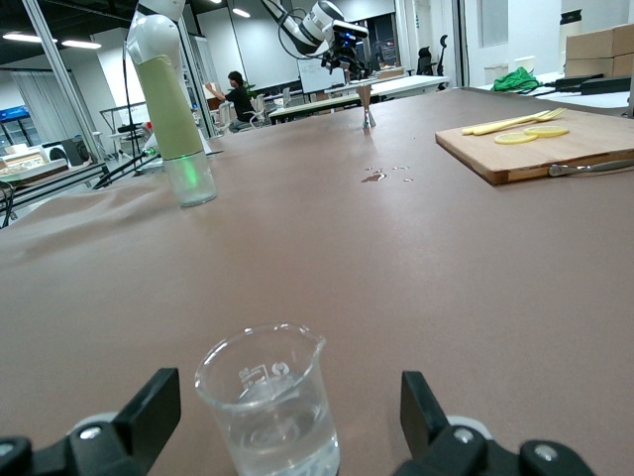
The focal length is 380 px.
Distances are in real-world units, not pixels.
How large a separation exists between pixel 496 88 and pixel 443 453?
147.4cm

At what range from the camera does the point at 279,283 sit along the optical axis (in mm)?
330

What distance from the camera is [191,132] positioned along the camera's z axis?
0.627m

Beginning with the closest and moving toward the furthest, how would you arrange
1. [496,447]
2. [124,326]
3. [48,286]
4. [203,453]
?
[496,447]
[203,453]
[124,326]
[48,286]

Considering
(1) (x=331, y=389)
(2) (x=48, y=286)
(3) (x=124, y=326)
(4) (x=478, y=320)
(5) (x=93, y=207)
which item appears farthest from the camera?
(5) (x=93, y=207)

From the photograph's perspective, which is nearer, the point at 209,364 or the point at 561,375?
the point at 209,364

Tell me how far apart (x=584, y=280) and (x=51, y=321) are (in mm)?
434

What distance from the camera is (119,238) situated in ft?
1.832

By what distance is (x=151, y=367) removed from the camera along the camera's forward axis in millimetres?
254

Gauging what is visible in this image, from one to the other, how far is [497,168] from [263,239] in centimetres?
28.6

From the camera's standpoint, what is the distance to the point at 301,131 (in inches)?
52.85

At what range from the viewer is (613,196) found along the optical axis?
35.3 centimetres

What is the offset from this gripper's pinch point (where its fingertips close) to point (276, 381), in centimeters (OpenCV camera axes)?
(-0.8, 0.2, 0.4)

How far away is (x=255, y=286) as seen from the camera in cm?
33.3

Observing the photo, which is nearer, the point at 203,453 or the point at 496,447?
the point at 496,447

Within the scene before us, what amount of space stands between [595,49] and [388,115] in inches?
22.65

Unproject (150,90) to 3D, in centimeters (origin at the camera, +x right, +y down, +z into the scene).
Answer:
(-26.1, -23.0, 58.7)

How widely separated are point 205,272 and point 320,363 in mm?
198

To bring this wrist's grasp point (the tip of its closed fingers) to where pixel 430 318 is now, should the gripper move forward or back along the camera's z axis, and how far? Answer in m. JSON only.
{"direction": "forward", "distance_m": 0.079}

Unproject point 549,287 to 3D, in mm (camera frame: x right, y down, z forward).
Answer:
(150, 31, 248)

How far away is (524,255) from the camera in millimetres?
290

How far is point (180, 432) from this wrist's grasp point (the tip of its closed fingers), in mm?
79

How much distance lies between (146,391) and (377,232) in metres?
0.291

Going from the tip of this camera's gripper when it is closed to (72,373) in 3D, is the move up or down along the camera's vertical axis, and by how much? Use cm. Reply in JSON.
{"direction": "down", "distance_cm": 3.3}

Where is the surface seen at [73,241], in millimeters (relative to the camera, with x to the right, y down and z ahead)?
(-381, 3, 591)

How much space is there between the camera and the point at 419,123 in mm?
978

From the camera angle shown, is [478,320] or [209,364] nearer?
[209,364]
